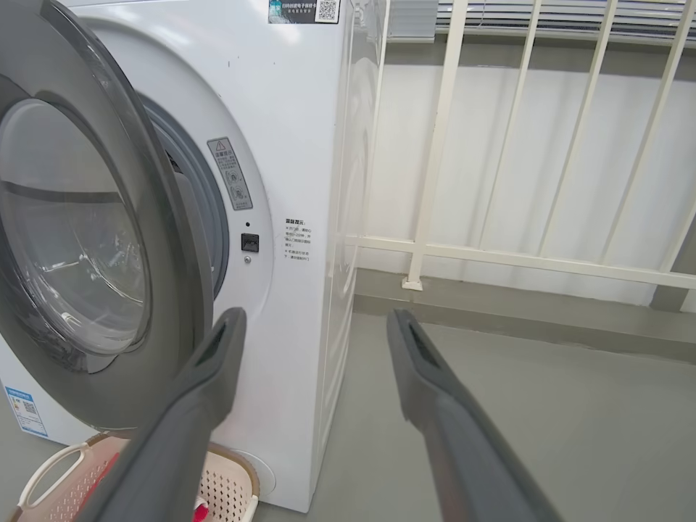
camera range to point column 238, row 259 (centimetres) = 42.8
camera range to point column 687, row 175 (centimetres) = 122.0
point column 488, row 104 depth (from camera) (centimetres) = 118.4
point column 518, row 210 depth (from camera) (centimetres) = 128.3
